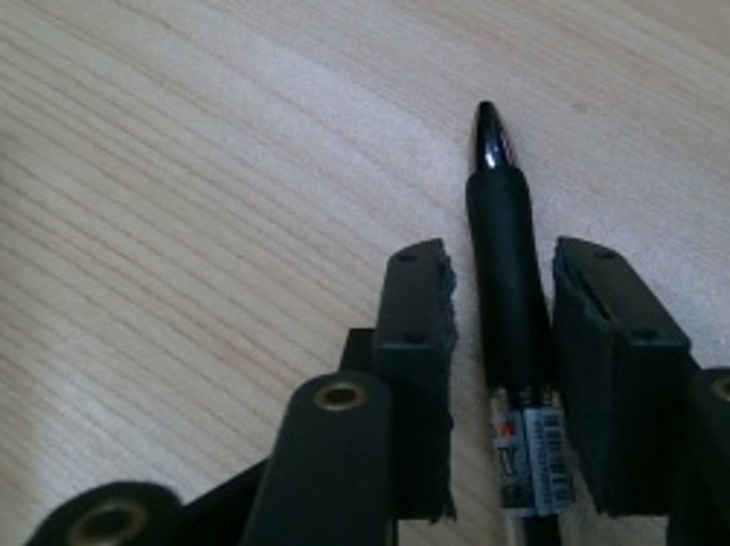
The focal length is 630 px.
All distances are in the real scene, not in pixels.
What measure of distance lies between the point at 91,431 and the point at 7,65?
84 millimetres

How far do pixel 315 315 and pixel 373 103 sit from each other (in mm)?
46

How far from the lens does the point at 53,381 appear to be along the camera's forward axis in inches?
4.78

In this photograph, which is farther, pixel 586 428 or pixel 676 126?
pixel 676 126

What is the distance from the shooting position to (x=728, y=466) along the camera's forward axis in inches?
2.11

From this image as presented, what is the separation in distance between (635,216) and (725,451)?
69mm

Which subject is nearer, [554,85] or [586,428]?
[586,428]

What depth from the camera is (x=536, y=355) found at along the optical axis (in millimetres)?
84

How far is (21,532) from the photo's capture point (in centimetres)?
11.4

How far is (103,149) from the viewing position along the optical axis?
13.6cm

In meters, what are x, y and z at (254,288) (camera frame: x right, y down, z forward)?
(-0.020, 0.003, 0.121)

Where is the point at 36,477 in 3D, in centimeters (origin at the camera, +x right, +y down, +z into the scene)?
(-5.5, 3.5, 11.6)

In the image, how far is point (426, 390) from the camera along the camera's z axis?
0.232ft

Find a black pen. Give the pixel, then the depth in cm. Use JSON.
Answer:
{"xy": [501, 207], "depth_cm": 9.1}

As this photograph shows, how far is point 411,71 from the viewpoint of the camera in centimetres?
13.1

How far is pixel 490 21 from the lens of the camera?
13.3 cm

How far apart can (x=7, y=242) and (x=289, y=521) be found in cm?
10.3
